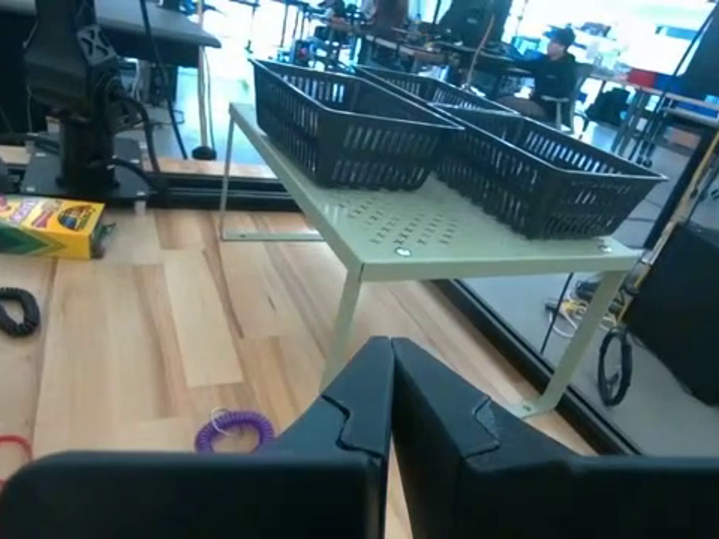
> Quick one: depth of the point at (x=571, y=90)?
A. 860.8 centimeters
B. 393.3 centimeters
B. 393.3 centimeters
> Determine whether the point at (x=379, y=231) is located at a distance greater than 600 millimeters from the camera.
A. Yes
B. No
B. No
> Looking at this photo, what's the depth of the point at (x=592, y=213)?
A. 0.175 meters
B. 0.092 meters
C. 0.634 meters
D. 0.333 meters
D. 0.333 meters
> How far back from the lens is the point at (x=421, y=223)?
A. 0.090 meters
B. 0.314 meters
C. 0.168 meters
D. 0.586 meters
B. 0.314 meters
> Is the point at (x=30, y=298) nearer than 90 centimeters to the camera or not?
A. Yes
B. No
A. Yes
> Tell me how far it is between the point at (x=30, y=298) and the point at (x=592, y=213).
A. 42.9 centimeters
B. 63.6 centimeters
A. 42.9 centimeters
